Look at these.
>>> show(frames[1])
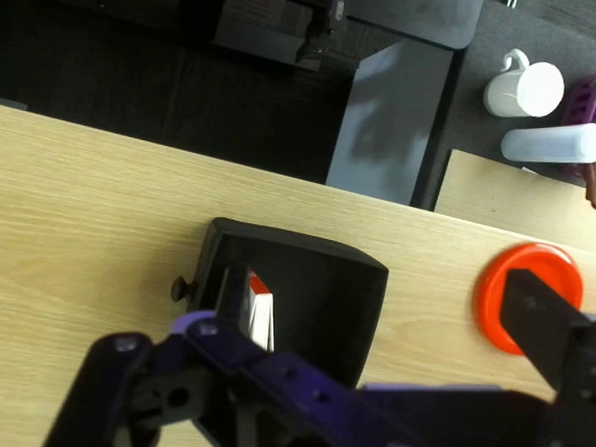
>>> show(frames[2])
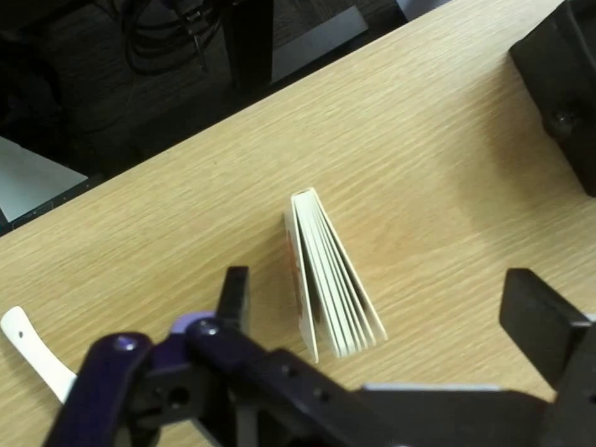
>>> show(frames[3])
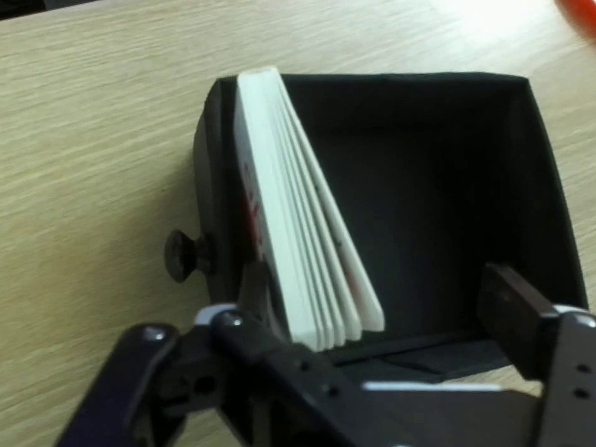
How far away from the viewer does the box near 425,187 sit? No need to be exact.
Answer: 28 centimetres.
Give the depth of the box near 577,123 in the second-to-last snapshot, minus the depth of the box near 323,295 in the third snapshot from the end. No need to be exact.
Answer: -17 centimetres.
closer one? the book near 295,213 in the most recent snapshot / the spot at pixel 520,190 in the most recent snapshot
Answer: The book near 295,213 in the most recent snapshot.
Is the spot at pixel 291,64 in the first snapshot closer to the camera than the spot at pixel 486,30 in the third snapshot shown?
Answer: No.
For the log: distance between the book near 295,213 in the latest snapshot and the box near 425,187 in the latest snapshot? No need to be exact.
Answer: 15 centimetres.
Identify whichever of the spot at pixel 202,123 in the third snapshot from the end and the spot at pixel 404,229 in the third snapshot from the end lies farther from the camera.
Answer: The spot at pixel 202,123 in the third snapshot from the end.
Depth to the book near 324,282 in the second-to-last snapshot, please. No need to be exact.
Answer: 24 centimetres.
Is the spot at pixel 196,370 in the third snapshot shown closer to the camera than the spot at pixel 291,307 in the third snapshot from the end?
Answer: Yes.
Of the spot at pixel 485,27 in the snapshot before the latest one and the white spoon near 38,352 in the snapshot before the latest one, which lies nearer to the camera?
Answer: The white spoon near 38,352 in the snapshot before the latest one.
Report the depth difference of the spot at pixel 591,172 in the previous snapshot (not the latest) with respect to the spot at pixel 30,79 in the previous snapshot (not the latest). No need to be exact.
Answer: -61 centimetres.
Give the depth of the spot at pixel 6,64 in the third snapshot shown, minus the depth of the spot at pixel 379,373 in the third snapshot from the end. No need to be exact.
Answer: -30 centimetres.
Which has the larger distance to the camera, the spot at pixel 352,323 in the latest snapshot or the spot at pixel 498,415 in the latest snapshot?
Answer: The spot at pixel 352,323 in the latest snapshot.
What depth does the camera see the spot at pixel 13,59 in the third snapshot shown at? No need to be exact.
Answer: 23 centimetres.
